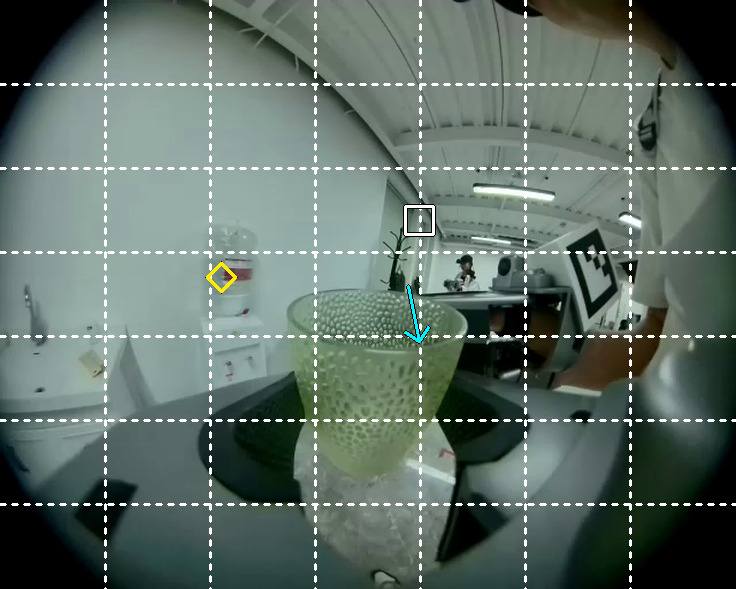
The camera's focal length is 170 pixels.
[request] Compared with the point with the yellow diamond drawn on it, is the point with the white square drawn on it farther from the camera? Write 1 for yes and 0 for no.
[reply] 1
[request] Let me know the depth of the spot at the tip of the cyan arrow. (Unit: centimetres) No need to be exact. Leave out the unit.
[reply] 10
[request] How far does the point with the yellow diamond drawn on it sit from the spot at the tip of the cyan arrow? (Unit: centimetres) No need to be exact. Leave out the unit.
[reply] 86
